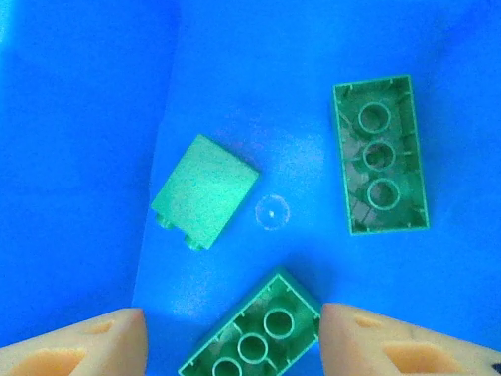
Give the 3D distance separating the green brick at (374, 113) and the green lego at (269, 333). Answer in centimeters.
10.5 cm

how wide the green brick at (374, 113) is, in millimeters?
31 mm

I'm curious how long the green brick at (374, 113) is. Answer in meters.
0.066 m

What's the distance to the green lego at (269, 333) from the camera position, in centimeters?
16.3 cm

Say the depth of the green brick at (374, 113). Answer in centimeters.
16.9 cm

